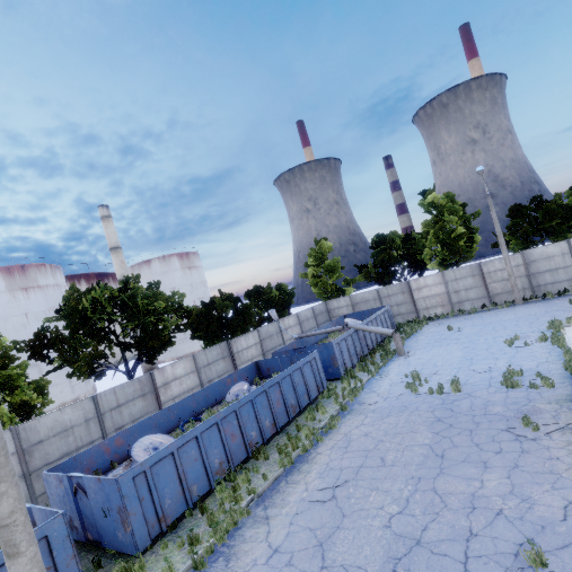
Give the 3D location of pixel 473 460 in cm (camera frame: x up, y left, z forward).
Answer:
(-473, -505, 957)

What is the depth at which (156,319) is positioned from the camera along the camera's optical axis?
911 inches

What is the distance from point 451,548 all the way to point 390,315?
78.1ft

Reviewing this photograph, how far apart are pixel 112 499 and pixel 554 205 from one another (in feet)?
111

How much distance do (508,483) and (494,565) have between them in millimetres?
2495

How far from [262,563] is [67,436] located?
430 inches

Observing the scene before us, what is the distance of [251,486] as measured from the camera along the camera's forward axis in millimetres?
11630

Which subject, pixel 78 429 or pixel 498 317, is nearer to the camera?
pixel 78 429

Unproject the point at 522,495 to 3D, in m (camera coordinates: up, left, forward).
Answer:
(-4.64, -5.23, 7.81)

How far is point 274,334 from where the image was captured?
28.3 meters

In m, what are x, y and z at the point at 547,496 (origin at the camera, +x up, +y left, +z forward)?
(-4.53, -5.60, 7.57)

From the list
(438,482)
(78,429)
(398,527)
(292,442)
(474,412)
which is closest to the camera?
(398,527)

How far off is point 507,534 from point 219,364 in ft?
59.1

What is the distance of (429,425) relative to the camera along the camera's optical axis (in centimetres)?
1221

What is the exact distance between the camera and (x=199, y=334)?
26353 mm

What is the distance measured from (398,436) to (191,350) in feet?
171

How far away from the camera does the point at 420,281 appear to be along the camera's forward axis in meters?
31.4

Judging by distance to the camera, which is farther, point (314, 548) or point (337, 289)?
point (337, 289)

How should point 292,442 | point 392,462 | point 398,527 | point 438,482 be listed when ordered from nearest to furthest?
1. point 398,527
2. point 438,482
3. point 392,462
4. point 292,442

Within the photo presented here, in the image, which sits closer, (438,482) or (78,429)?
(438,482)

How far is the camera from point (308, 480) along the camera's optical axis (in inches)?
434

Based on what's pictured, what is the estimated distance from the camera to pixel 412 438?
38.4 feet

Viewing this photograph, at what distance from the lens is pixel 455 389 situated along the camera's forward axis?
14227 mm
